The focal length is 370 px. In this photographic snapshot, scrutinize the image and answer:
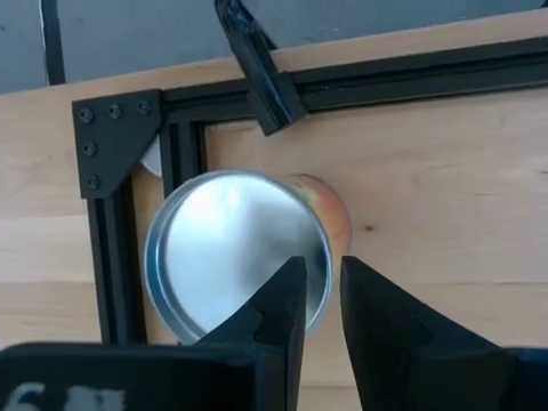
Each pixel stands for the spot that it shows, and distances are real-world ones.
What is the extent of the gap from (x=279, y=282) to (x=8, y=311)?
292 millimetres

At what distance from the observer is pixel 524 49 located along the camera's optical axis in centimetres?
16.5

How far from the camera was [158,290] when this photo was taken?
0.135 meters

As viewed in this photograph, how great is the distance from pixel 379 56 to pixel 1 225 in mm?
291

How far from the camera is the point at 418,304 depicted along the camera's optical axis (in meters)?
0.074

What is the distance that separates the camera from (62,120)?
0.850 feet

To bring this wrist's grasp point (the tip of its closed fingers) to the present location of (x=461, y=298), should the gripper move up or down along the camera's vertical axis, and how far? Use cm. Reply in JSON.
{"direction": "down", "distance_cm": 3.0}

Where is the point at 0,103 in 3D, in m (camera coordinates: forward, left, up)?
(0.274, 0.199, 0.074)

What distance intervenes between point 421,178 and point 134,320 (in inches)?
7.77

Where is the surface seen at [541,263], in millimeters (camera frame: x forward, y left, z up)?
(184, -139, -30)

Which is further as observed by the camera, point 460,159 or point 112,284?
point 112,284

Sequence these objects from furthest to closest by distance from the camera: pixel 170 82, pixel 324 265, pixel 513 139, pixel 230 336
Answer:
pixel 170 82 → pixel 513 139 → pixel 324 265 → pixel 230 336

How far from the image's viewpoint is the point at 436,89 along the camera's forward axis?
0.597 feet

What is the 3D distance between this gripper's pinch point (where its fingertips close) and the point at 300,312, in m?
0.034

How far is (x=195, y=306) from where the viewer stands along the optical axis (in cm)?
13.5

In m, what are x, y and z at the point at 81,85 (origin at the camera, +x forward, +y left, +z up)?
(0.251, 0.129, 0.081)

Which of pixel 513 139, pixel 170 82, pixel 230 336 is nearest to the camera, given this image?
pixel 230 336

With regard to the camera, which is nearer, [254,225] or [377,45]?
[254,225]

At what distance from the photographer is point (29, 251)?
0.275 metres

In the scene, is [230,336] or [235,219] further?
[235,219]

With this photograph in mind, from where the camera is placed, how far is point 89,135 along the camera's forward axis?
0.763 ft

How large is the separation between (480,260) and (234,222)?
141mm

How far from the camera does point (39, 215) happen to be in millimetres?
270

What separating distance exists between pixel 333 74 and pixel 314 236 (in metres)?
0.107

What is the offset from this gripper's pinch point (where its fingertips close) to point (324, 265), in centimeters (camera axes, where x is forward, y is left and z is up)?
(1.4, -0.3, 0.0)

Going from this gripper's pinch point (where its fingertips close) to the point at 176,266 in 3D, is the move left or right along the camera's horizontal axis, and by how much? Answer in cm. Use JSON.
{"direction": "left", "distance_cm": 4.9}

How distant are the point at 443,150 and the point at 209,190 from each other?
13.2 centimetres
